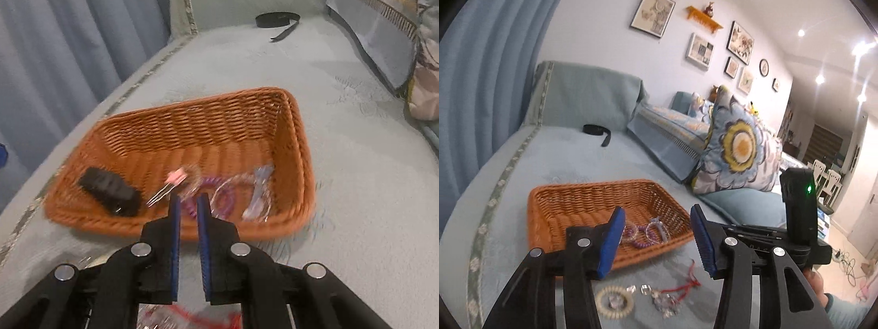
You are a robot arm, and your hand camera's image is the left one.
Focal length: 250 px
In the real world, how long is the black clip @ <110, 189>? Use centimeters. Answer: 7 centimetres
